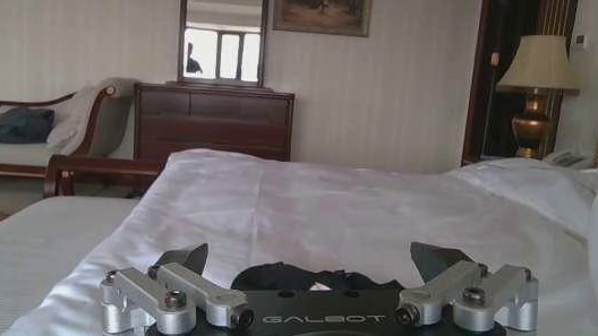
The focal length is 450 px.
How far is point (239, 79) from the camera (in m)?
3.706
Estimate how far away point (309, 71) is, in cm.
377.3
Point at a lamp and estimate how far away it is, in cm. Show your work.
Location: (539, 69)
Endpoints: (513, 132), (563, 37)
Size in the image = √((563 − 513)² + (132 − 37)²) = 107 px
Real size ≈ 58.8 cm
Distance = focal length × real size / size in the image = 450 × 58.8 / 107 = 247.3 cm
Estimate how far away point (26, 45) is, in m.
3.593
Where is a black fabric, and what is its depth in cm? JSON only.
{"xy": [18, 126], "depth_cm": 312.7}
